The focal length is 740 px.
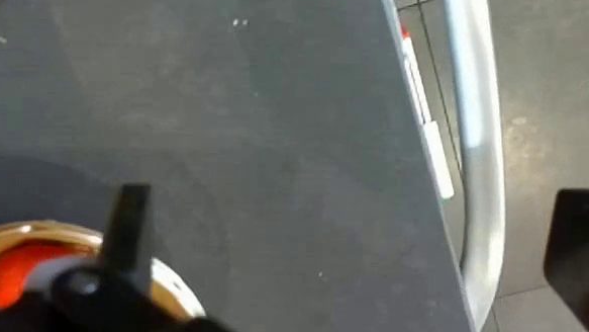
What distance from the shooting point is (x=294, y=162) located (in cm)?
35.3

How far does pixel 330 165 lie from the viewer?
1.163 feet

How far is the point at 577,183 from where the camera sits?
1.309 m

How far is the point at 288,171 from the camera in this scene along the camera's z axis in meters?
0.355

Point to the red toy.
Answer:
(15, 272)

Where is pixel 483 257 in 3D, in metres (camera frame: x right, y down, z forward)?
(0.109, 0.053, 0.450)

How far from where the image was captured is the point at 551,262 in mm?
167

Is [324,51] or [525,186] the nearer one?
[324,51]

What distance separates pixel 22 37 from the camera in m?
0.321

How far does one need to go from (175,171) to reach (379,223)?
0.103 meters

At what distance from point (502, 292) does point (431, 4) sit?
0.563 m

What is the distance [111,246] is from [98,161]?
23.2 centimetres

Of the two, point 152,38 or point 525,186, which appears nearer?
point 152,38

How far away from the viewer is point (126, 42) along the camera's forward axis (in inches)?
12.74

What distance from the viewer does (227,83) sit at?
1.095 ft

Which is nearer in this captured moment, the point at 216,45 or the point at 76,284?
the point at 76,284

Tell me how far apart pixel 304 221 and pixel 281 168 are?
3.1 centimetres

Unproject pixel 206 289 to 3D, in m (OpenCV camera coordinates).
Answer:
(-0.046, 0.064, 0.383)
